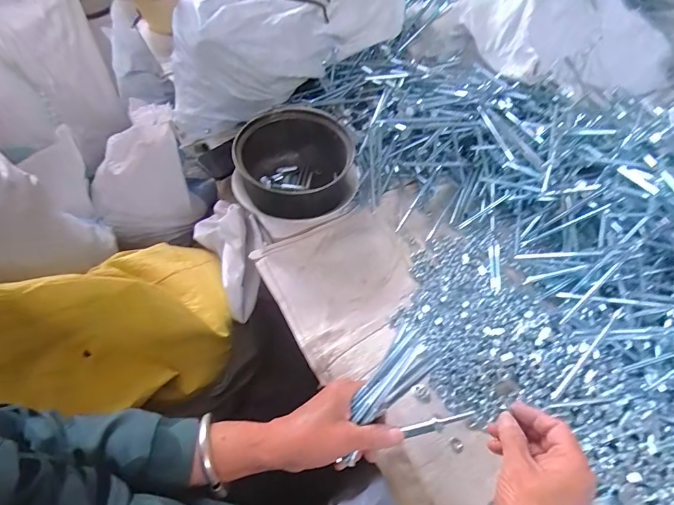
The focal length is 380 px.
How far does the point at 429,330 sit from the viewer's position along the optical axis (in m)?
0.495

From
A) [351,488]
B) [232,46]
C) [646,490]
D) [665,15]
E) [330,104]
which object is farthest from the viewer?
[665,15]

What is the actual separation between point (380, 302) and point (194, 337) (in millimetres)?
288

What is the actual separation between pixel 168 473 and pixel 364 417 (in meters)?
0.182

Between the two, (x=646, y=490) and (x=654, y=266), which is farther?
(x=654, y=266)

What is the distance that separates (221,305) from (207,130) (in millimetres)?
350

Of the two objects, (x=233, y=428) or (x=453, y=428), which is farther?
(x=453, y=428)

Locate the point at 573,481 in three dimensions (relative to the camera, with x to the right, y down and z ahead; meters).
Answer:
(0.185, 0.179, 0.301)

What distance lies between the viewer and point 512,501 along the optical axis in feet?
0.981

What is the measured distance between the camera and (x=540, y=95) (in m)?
0.673

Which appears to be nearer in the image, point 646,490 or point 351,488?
point 646,490

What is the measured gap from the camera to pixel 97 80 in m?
0.944

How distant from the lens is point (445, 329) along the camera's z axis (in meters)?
0.494

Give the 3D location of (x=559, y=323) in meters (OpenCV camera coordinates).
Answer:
(0.282, 0.090, 0.486)

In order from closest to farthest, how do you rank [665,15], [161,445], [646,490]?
[161,445]
[646,490]
[665,15]

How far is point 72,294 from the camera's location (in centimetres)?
48.5

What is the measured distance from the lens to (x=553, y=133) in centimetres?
59.8

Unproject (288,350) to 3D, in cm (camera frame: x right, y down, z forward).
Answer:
(-8.7, 17.5, 68.4)

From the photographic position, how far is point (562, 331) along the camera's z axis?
0.483 meters

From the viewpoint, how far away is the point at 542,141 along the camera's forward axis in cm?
60.5

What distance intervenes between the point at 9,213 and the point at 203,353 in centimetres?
30.8

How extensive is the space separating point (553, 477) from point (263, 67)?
2.154 feet

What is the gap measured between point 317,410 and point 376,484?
0.202m
